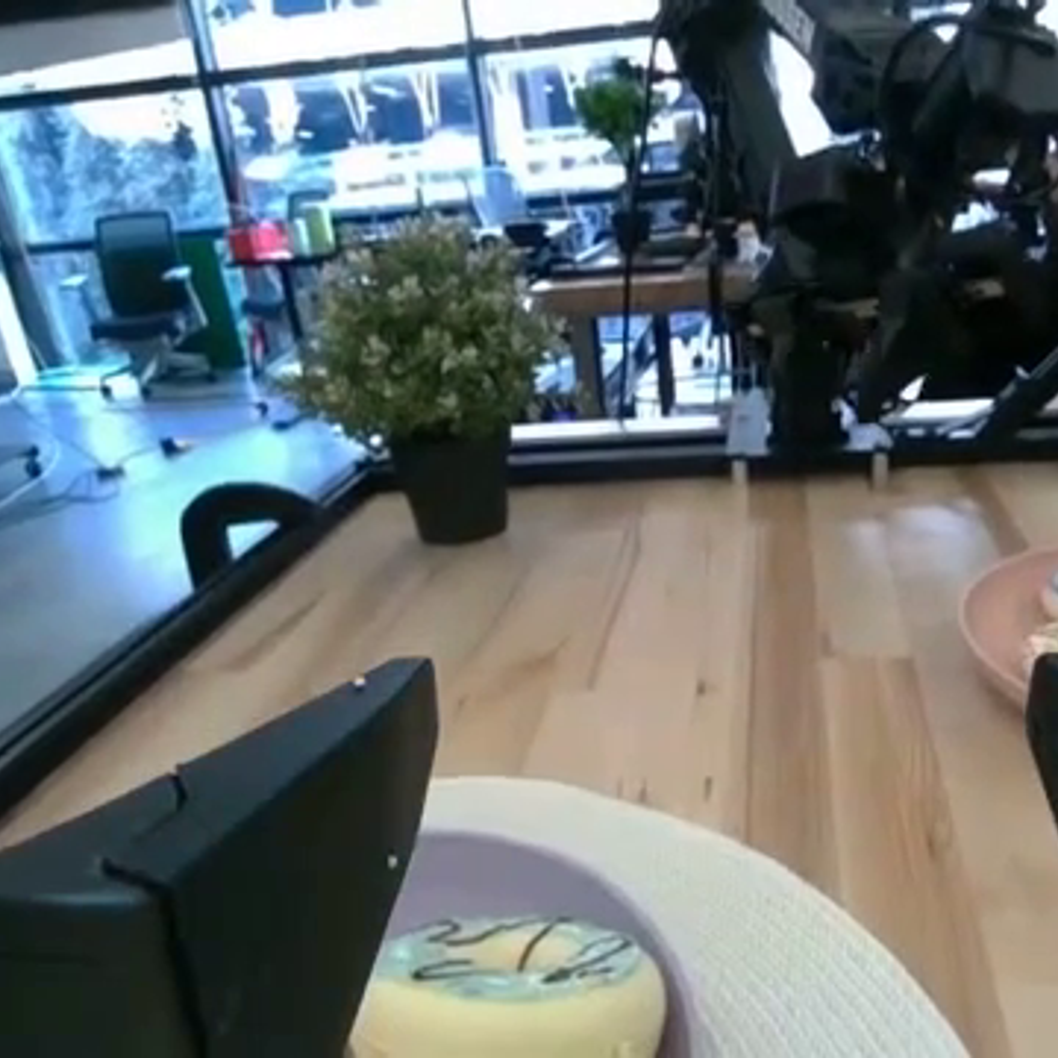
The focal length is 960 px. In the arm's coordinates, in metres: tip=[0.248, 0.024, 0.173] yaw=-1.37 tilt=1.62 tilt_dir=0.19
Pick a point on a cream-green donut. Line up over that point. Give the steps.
Cream-green donut: pixel (509, 985)
Spot straight below the gripper: below the image
Gap right in the image ≈ -0.055 m
Gap up in the image ≈ 0.088 m
Image right, in the arm's axes = (cos(yaw), sin(yaw)) = (cos(-1.37), sin(-1.37)) = (0.199, -0.980)
Image up, in the arm's axes = (-sin(yaw), cos(yaw)) = (0.980, 0.199)
Move = gap right × image right + gap up × image up = -0.055 × (0.199, -0.980) + 0.088 × (0.980, 0.199) = (0.075, 0.071) m
New position = tip + move = (0.248, 0.024) + (0.075, 0.071) = (0.323, 0.095) m
Length of the move = √(0.075² + 0.071²) = 0.103 m
Lined up before moving (within 0.02 m)? 0.103 ≥ 0.02, so no
